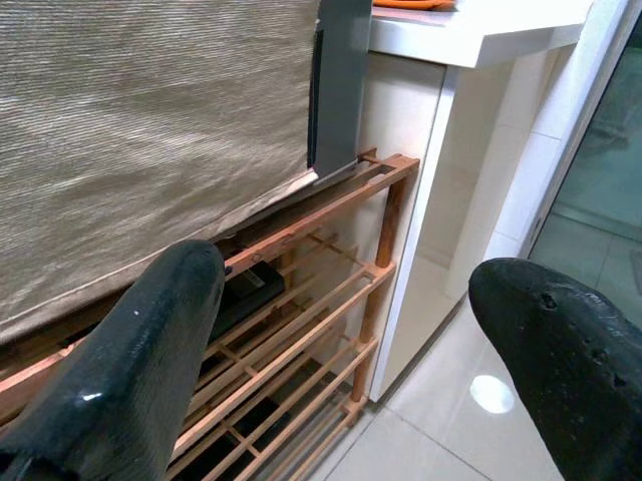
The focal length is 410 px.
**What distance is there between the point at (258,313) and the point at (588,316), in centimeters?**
approximately 48.0 centimeters

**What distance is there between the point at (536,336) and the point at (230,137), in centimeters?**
approximately 24.8 centimeters

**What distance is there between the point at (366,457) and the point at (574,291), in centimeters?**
approximately 84.7 centimeters

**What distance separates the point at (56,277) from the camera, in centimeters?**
approximately 22.7 centimeters

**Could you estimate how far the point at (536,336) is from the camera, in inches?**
approximately 3.0 inches

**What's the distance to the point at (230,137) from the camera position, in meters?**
approximately 0.282 meters

